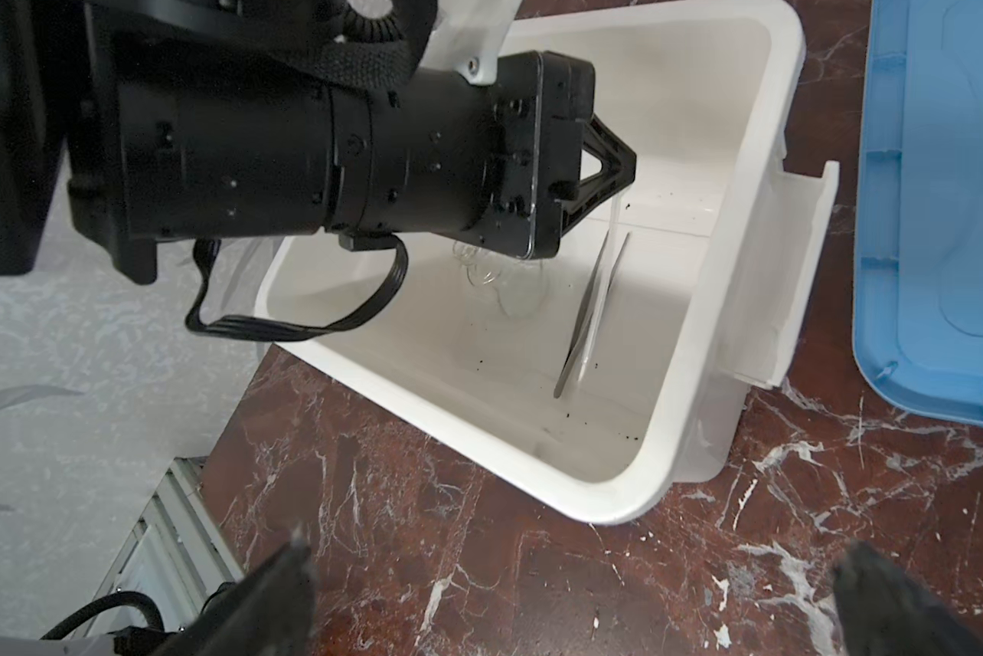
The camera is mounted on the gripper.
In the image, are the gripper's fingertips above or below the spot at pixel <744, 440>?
Below
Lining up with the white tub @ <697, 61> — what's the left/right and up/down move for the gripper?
Right 2.9 inches / up 2.1 inches
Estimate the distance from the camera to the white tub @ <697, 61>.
Roughly 11.1 inches
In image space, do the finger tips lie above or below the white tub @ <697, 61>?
Below
